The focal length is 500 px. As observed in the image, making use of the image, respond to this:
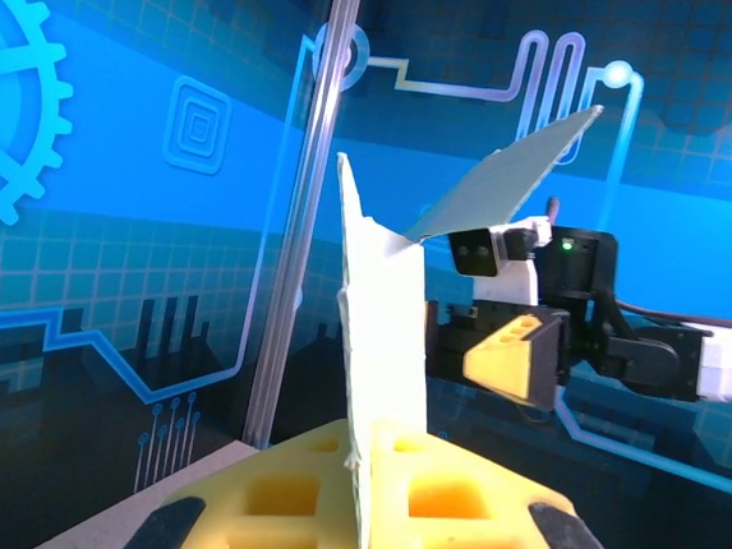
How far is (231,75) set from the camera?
70.0cm

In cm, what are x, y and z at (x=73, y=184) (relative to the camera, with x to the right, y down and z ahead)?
(-31.4, -9.7, 52.4)

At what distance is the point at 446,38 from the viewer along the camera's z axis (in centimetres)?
82.7

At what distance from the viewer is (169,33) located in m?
0.587

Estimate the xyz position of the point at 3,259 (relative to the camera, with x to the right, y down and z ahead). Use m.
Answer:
(-0.355, -0.014, 0.476)

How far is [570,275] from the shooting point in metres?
0.408

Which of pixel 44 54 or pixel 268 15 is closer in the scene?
pixel 44 54

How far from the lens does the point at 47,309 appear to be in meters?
0.532

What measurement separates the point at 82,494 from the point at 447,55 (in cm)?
84.4

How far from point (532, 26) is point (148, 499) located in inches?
36.89

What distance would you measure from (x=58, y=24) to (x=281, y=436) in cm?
77.4

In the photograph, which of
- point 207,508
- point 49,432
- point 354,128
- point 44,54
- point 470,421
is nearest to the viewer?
point 207,508

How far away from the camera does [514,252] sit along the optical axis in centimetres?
35.9

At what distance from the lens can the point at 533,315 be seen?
327 millimetres

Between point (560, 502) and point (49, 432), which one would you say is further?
point (49, 432)

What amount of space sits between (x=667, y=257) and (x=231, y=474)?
786 mm

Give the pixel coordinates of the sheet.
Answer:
[378,341]

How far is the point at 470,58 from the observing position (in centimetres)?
81.3
